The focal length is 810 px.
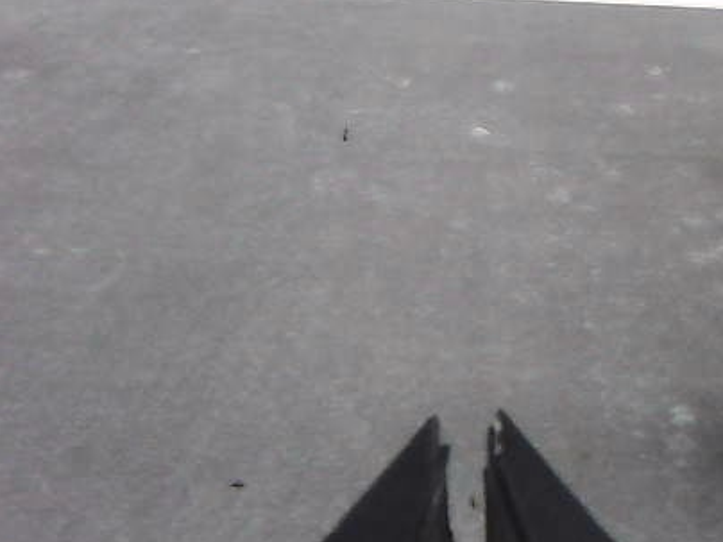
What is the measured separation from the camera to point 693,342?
0.31m

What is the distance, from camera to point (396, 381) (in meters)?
0.30

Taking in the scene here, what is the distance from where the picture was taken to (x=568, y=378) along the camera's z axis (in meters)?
0.29

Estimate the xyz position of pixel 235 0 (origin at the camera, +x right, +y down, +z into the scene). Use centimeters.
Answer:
(-10.1, -22.0, 67.6)

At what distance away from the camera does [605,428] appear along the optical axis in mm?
274

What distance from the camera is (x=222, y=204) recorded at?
15.86 inches

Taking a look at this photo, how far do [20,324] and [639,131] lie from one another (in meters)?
0.34

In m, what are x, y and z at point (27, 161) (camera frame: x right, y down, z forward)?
(-0.168, -0.056, 0.441)

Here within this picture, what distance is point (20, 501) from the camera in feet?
0.85

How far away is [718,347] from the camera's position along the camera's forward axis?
1.005 ft

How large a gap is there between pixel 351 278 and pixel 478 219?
0.08m

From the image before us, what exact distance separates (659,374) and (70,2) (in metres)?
0.56

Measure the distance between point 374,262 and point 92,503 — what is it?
15.2 cm

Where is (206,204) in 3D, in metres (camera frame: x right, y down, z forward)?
(-0.073, -0.032, 0.403)

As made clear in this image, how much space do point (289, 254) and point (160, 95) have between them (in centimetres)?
19.8

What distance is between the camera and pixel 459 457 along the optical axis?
26.5 centimetres

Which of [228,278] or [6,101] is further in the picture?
[6,101]

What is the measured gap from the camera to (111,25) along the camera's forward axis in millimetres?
620

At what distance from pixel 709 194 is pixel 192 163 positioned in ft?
0.89

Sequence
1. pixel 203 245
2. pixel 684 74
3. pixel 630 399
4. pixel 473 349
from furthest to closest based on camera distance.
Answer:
pixel 684 74 > pixel 203 245 > pixel 473 349 > pixel 630 399

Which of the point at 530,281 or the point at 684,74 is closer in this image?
the point at 530,281

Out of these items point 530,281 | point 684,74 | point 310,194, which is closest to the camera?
point 530,281
